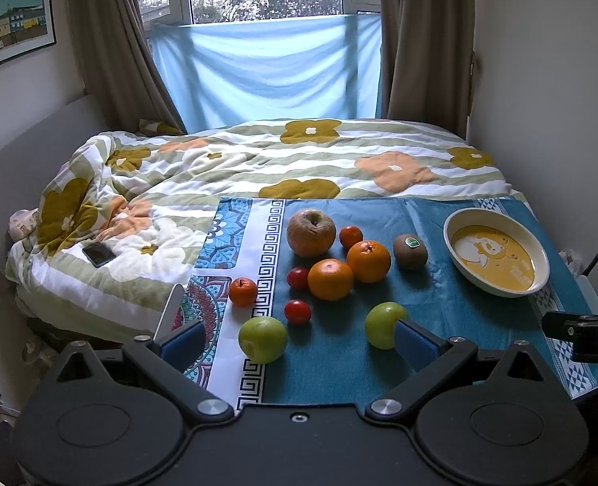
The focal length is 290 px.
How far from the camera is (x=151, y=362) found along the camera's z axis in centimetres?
7.7

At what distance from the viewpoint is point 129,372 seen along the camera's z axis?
0.080 meters

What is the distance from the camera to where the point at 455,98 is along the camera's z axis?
1358 millimetres

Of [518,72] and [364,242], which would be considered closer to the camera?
[364,242]

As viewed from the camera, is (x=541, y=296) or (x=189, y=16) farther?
(x=189, y=16)

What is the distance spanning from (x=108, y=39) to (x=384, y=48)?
1.532 metres

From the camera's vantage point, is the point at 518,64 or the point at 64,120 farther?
the point at 64,120

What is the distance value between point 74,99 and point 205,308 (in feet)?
5.436

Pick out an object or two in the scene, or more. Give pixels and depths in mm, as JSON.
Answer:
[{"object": "brownish apple", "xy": [311, 233], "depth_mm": 402}, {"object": "kiwi", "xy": [410, 251], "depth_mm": 393}, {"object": "flowered quilt", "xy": [265, 164], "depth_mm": 1107}, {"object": "phone", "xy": [98, 253], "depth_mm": 763}, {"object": "blue cloth", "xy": [344, 369], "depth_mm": 305}]

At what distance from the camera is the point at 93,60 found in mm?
1142

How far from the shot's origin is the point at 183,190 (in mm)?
1011

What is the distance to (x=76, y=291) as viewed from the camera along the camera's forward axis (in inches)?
25.45

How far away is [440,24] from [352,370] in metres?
1.670

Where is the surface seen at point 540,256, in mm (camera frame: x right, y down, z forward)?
(407, 17, 372)

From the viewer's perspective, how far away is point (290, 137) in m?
1.264

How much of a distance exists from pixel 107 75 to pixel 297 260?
169.0 cm

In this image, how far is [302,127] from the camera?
130.9 cm

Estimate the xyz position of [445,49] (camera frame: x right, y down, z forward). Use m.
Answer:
(0.781, -1.053, 1.189)
